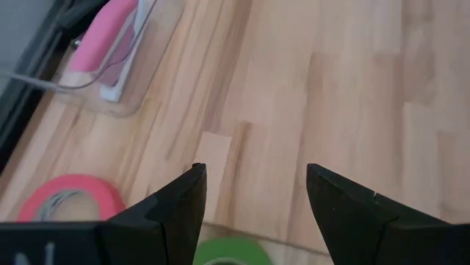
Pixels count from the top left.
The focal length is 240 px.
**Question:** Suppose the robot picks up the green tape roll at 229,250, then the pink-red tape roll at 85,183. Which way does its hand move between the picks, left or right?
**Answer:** Left.

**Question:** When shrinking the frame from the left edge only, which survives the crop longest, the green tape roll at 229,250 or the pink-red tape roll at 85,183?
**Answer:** The green tape roll.

